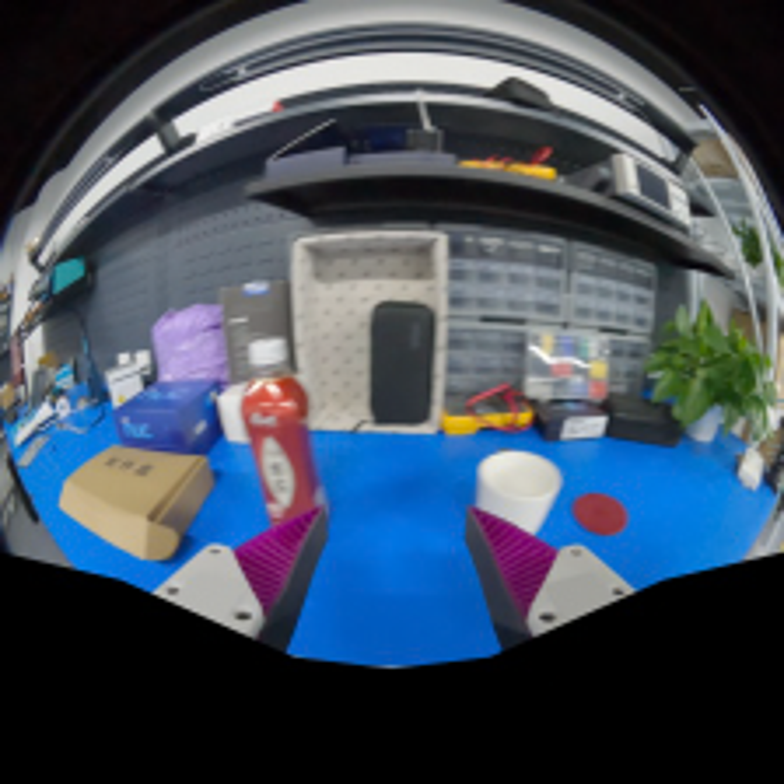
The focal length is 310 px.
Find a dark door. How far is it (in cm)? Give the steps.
Pixel: (400, 365)
Opposite edges: (404, 302), (404, 421)
Size in the image = 421 − 302 = 119 px
Physical size ≈ 20.9 cm
Depth = focal length × physical size / size in the image = 310 × 20.9 / 119 = 54.4 cm
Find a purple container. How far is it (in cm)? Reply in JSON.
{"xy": [190, 341], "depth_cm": 54.9}
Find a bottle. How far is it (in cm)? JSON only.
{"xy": [278, 446], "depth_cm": 24.8}
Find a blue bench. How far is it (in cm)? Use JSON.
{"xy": [404, 526], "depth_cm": 33.5}
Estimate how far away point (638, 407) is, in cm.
46.3
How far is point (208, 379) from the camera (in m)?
0.544
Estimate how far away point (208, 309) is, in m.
0.566
